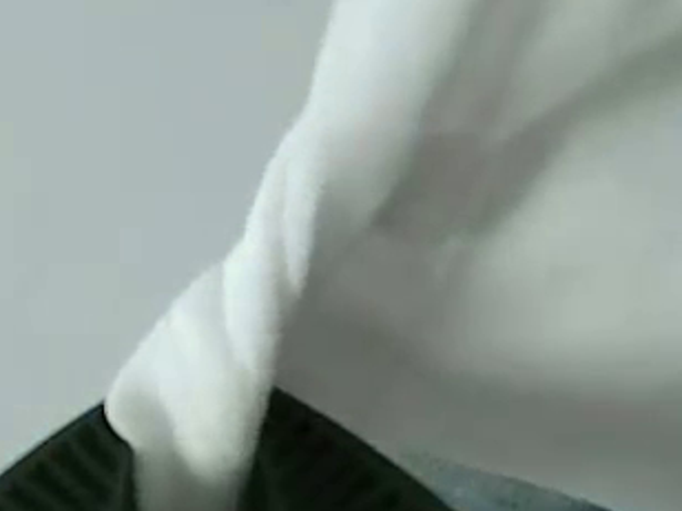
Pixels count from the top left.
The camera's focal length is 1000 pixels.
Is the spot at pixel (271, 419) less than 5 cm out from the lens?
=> No.
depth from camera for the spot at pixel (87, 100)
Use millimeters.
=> 527 mm.
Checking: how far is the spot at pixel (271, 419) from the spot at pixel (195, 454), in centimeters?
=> 1 cm.
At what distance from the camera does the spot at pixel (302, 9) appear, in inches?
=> 21 in.
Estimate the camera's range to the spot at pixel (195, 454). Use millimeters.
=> 119 mm.
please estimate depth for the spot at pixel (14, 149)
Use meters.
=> 0.52 m.
